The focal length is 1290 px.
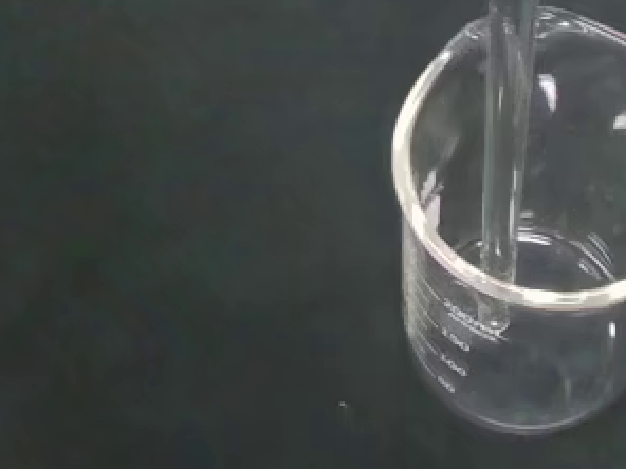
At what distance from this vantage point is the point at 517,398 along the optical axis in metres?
0.315

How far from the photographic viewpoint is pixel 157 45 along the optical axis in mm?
401

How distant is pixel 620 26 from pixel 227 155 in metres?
0.129

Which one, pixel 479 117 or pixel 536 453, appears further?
pixel 536 453

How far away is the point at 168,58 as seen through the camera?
39.9cm

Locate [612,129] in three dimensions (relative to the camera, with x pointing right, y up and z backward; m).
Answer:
(0.070, 0.025, -0.300)

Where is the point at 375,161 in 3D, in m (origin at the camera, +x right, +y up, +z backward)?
(0.018, 0.022, -0.380)

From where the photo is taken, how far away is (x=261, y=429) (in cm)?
34.6

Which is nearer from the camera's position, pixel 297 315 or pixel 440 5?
pixel 297 315

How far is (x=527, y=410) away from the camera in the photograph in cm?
32.5

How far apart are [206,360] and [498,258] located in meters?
0.085

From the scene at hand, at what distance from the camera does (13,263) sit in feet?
1.216

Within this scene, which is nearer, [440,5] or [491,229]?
[491,229]

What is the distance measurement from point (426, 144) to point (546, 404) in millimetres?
77

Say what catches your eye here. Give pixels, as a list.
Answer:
- beaker (559, 237)

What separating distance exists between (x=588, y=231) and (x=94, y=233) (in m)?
0.140

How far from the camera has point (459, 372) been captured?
0.313 meters

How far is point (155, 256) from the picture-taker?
0.370 meters
